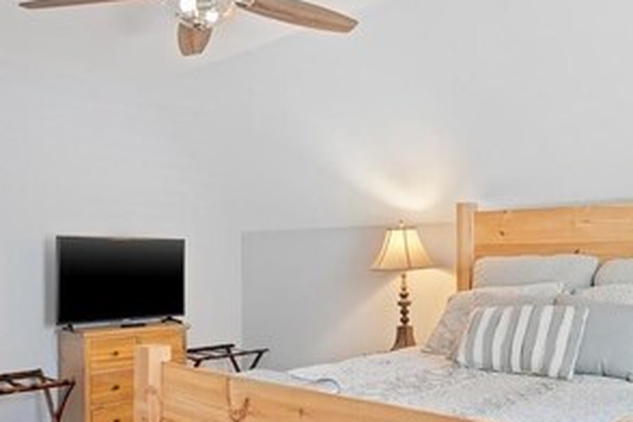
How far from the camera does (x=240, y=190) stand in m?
4.88

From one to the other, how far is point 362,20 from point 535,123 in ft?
3.41

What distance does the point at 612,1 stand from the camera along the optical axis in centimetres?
274

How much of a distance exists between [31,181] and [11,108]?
45 cm

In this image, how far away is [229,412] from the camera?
1.77m

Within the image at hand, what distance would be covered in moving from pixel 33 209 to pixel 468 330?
2.83m

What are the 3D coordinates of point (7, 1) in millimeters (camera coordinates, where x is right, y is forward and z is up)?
(-1494, 3232, 998)

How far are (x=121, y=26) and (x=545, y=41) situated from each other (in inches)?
85.4

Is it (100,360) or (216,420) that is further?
(100,360)

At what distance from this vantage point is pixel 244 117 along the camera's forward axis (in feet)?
14.6

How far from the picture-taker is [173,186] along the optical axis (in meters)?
4.78

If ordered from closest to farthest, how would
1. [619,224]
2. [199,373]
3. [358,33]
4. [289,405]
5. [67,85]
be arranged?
[289,405] < [199,373] < [619,224] < [358,33] < [67,85]

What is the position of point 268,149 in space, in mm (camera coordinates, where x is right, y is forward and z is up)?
(-333, 4468, 401)

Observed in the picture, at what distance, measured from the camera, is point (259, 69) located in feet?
13.6

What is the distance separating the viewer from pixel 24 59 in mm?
4000

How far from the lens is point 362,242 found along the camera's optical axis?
4213 millimetres

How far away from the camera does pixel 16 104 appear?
4011mm

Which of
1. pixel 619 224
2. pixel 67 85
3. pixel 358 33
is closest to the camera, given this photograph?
pixel 619 224

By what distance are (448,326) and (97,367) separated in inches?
85.8

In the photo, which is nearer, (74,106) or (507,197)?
(507,197)

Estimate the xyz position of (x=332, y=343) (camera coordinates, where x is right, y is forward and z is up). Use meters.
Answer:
(0.11, 4.34, -0.92)

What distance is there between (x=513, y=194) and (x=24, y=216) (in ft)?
9.50

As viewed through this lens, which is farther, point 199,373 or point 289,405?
point 199,373
